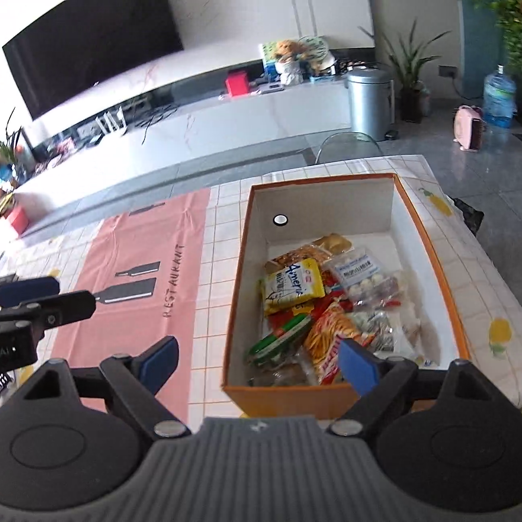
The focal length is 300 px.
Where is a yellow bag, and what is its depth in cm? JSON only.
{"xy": [293, 286], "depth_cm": 38.4}
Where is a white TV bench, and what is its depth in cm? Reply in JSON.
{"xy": [224, 117], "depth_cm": 162.8}
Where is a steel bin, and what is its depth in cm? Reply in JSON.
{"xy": [368, 100], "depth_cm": 139.0}
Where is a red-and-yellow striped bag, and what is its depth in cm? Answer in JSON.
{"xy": [330, 337], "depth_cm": 30.5}
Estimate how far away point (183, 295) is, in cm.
47.6
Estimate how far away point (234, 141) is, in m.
1.756
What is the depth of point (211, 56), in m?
1.531
